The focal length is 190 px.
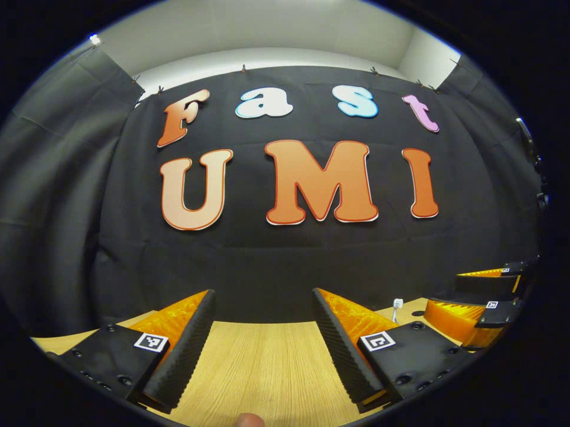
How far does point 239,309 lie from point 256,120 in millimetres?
654

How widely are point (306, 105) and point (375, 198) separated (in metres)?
0.43

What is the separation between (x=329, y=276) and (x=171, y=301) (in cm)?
47.5

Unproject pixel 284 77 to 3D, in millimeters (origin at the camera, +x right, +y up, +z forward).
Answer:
(22, 658, 615)

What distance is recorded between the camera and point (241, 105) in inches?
22.18

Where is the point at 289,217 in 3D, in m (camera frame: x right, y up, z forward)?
(0.012, -0.011, 0.482)

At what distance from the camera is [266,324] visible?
47.5 cm

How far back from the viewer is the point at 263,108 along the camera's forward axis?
0.56 meters

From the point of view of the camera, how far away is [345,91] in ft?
1.95

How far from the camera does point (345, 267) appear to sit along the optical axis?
46.5 cm

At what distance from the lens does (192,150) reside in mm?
521

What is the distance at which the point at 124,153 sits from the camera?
19.51 inches

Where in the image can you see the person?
[247, 420]

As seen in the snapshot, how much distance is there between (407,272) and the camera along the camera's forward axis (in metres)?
0.46

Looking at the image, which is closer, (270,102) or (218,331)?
(218,331)

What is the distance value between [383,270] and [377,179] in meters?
0.30
